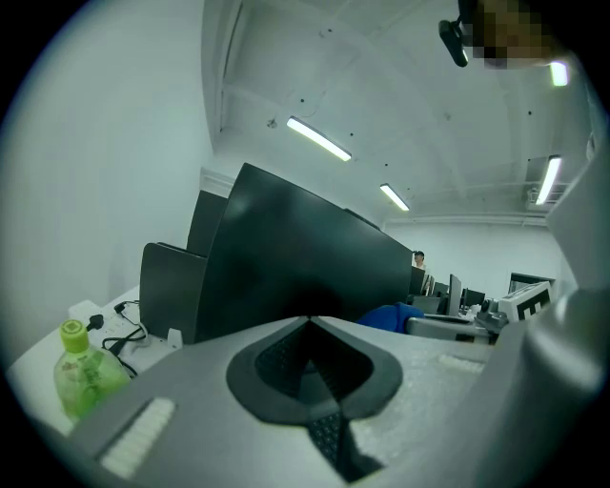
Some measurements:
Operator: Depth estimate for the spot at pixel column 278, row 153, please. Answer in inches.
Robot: Close to 120.1 inches.
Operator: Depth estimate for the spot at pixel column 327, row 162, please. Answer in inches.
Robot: Close to 124.0 inches.
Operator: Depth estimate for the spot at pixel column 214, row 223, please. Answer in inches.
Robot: Close to 17.6 inches.
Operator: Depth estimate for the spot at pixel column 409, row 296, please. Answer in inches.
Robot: Close to 31.3 inches.
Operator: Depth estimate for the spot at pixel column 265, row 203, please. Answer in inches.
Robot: Close to 8.5 inches.
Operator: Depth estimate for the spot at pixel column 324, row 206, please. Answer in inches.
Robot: Close to 10.5 inches.
